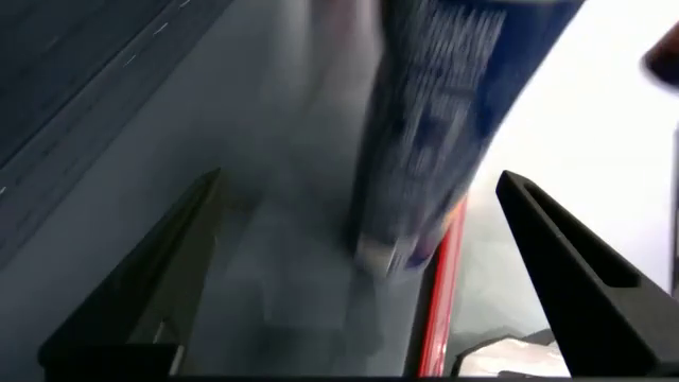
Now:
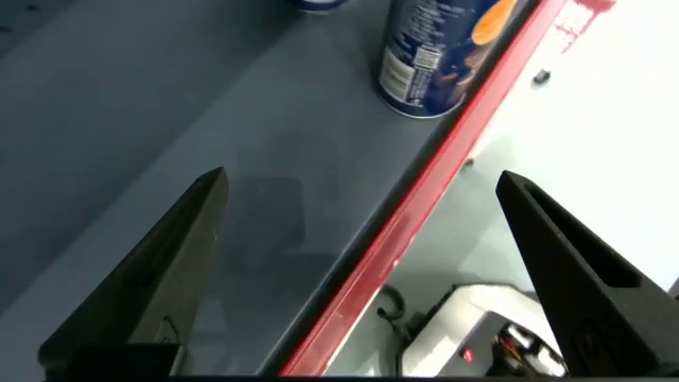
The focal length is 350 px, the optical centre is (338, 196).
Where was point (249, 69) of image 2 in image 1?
[224, 272]
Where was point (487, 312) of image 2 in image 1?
[501, 373]
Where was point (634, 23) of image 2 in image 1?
hidden
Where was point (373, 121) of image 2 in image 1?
[365, 292]
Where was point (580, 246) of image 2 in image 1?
on the gripper
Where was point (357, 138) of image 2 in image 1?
[355, 317]
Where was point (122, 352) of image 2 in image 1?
on the gripper
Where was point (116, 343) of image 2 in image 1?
on the gripper
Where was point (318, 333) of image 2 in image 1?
out of view
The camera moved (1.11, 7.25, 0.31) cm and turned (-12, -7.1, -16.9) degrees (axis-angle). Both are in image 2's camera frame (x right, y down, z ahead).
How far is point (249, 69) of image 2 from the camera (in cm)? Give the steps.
Same point in image 1: (224, 272)
Lens distortion: small
Corrected for the turn = (224, 272) rotated by (12, 7.1, 16.9) degrees = (265, 169)
Shift in y = 169 - 69 = 100 px
Pixels from centre = 169 - 196 = -27 px
Depth = (focal length * move down - pixels from centre * move ahead) / shift = (350 * 7.25 - (-27) * 0.31) / 100 = (2537.5 - (-8.37)) / 100 = 2545.87 / 100 = 25.5 cm
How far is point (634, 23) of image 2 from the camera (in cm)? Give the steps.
Same point in image 1: hidden, so can't triangulate
Depth ~ 150.1 cm
